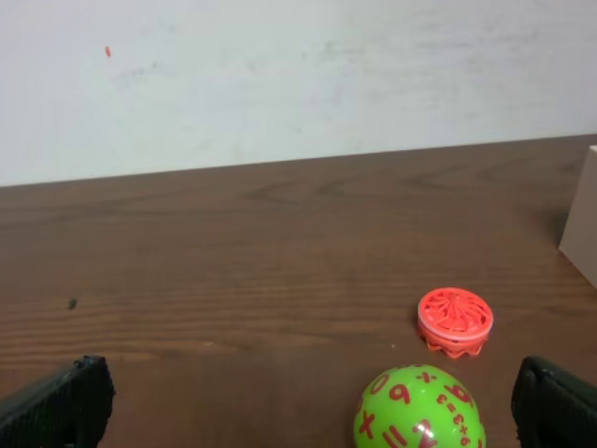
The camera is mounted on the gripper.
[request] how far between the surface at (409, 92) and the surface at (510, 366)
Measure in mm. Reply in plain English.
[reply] About 385 millimetres.
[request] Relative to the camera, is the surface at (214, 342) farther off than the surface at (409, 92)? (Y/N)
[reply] N
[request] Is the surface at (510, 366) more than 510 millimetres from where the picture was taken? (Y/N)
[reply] N
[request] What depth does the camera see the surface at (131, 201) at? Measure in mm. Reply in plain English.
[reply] Close to 545 millimetres.
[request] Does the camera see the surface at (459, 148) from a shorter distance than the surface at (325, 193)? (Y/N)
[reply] N
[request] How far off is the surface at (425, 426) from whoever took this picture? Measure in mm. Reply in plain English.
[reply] The camera is 192 millimetres from the surface at (425, 426).
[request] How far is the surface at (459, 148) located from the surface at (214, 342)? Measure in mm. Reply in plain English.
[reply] Approximately 446 millimetres.
